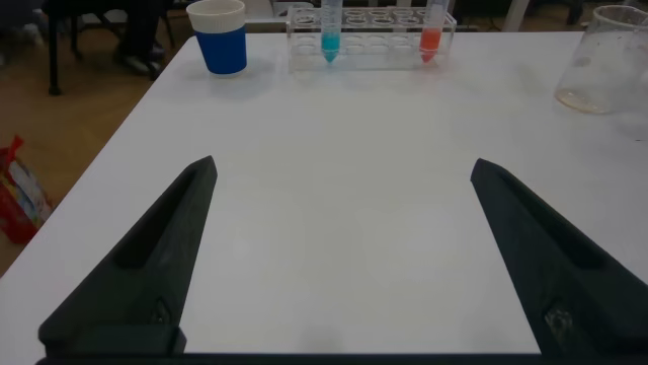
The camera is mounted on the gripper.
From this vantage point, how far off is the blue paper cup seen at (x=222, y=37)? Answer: Around 436 millimeters
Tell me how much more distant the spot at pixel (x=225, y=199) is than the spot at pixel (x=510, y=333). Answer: Around 90 millimeters
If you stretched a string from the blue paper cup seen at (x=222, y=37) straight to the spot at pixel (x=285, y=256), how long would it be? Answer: Around 323 millimeters
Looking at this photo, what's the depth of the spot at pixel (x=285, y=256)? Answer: Around 263 millimeters
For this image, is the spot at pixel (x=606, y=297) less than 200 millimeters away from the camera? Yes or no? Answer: Yes
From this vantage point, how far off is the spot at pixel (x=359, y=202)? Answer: Around 304 millimeters
